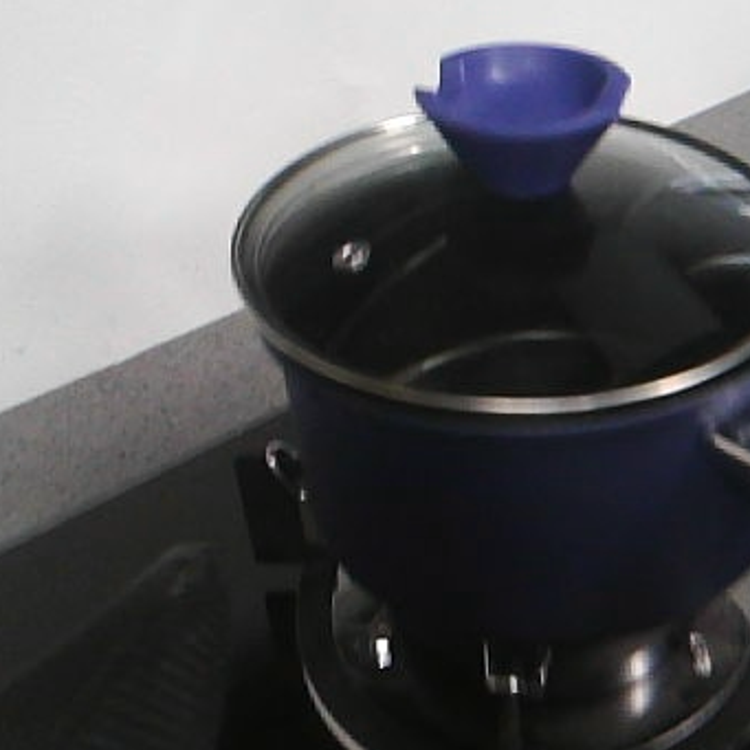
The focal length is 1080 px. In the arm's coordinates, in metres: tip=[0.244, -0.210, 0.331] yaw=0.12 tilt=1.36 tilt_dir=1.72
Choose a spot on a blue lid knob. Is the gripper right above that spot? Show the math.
Blue lid knob: at (528, 144)
Where the gripper would land: below the picture
Offset right in the picture: about 0.002 m
Offset up in the picture: about 0.177 m
Picture right, in the arm's axes = (cos(yaw), sin(yaw)) = (cos(0.12), sin(0.12)) = (0.993, 0.120)
Picture up, in the arm's axes = (-sin(yaw), cos(yaw)) = (-0.120, 0.993)
Move = offset right * picture right + offset up * picture up = 0.002 * (0.993, 0.120) + 0.177 * (-0.120, 0.993) = (-0.019, 0.176) m
Target = tip + move = (0.244, -0.210) + (-0.019, 0.176) = (0.225, -0.034) m
Length of the move = sqrt((-0.019)^2 + 0.176^2) = 0.177 m
Lined up (within 0.02 m)? 0.177 >= 0.02, so no
